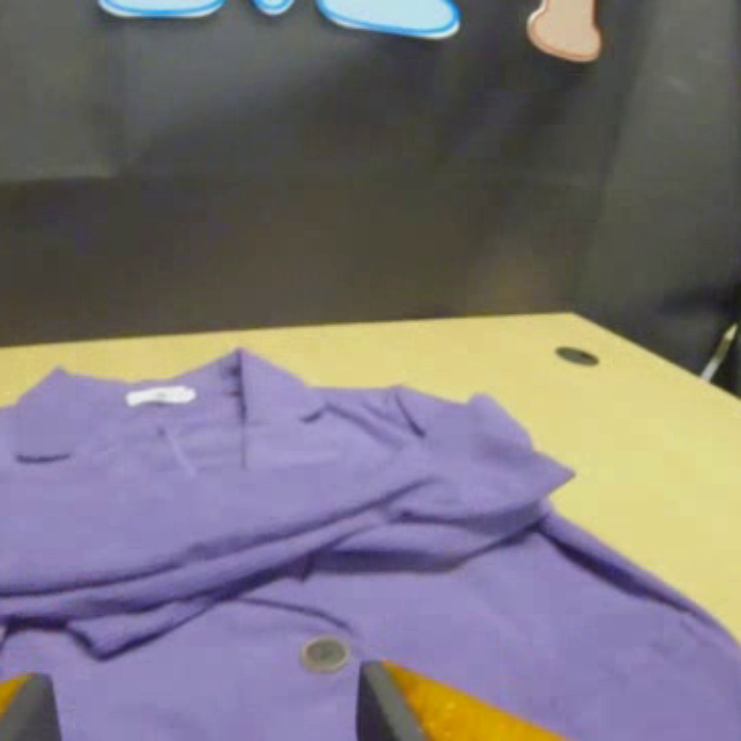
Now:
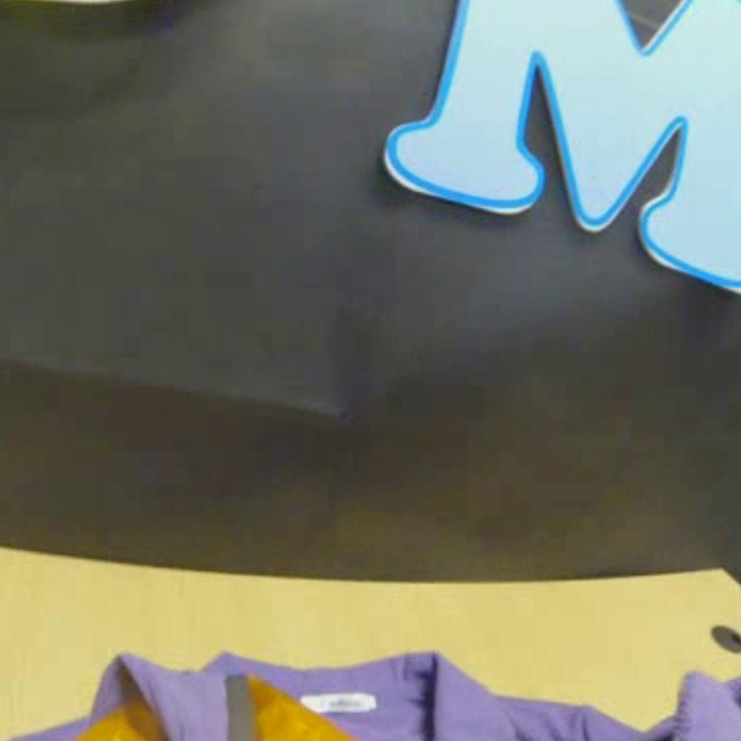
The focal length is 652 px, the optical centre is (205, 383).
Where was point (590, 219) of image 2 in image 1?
[271, 6]
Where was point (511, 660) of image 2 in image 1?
[330, 366]
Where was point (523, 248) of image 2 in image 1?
[227, 36]
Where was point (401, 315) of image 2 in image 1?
[137, 103]
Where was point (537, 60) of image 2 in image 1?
out of view
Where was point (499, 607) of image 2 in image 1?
[320, 338]
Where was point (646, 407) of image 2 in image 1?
[392, 149]
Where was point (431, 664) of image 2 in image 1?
[238, 359]
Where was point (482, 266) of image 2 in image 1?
[197, 54]
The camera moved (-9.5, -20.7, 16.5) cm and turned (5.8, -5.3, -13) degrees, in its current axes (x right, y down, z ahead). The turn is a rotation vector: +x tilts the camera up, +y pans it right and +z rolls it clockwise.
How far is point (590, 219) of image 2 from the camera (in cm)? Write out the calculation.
Same point in image 1: (271, 6)
Lens distortion: too large to triangulate
Depth by eye ≈ 46.0 cm
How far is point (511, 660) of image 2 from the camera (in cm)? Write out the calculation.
Same point in image 1: (330, 366)
Lens distortion: too large to triangulate
Depth by eye ≈ 51.3 cm
